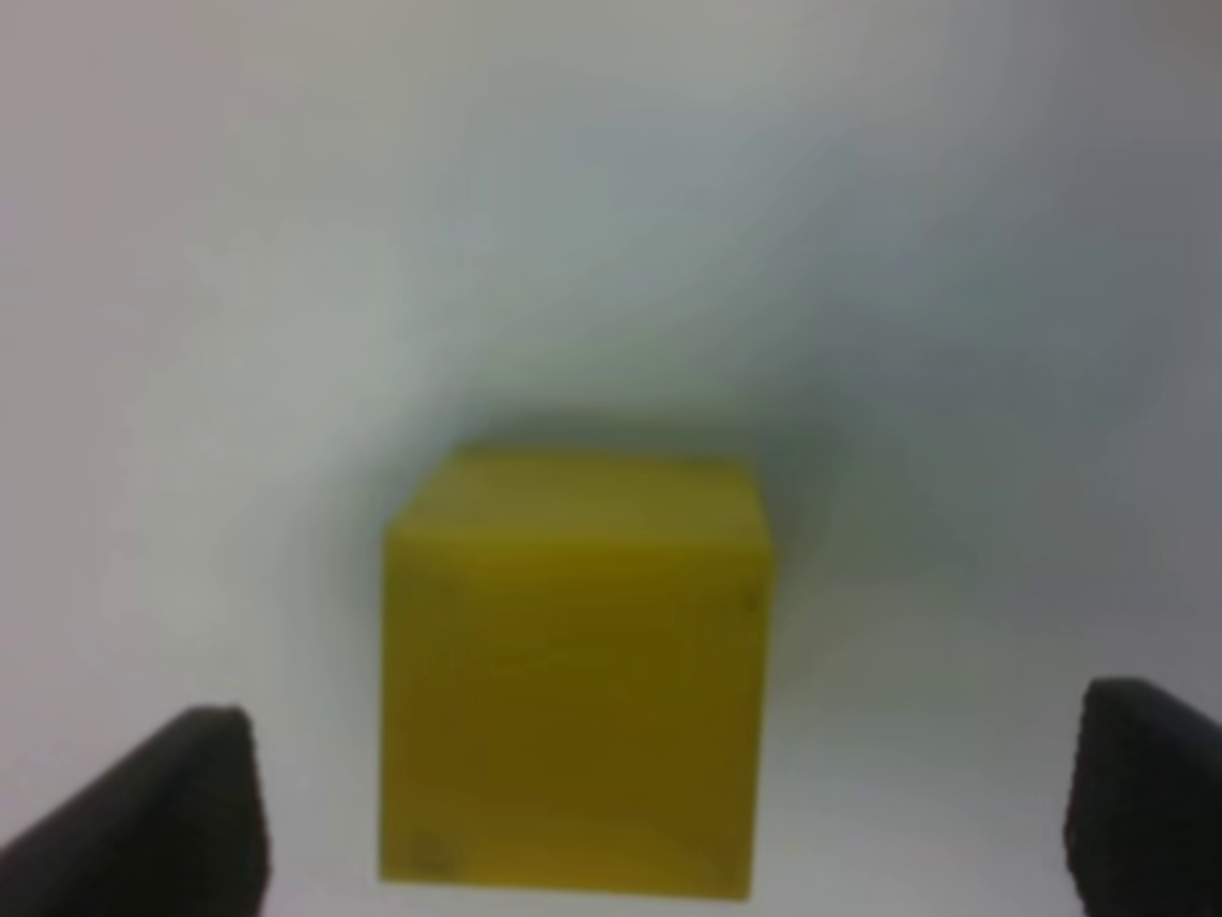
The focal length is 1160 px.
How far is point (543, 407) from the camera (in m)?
0.157
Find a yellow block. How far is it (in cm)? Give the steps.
Position in the image: (575, 625)
Endpoints: (385, 660), (760, 680)
Span in pixels = sqrt((760 - 385)^2 + (680 - 660)^2) = 376 px
Real span ≈ 3.8 cm
Depth = focal length * real span / span in pixels = 1160 * 3.8 / 376 = 11.7 cm
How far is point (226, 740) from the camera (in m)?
0.111
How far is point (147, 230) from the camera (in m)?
0.155
